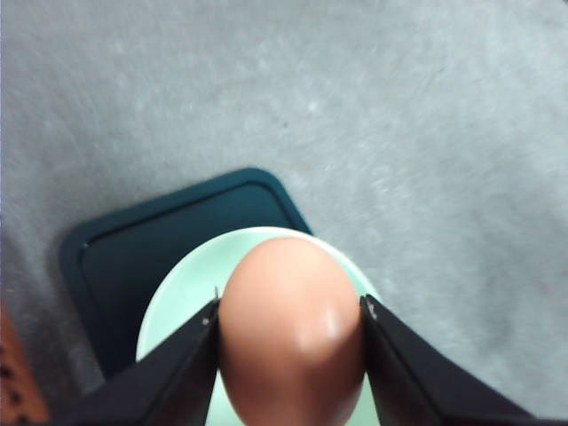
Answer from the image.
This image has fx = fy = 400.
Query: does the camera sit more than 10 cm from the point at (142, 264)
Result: Yes.
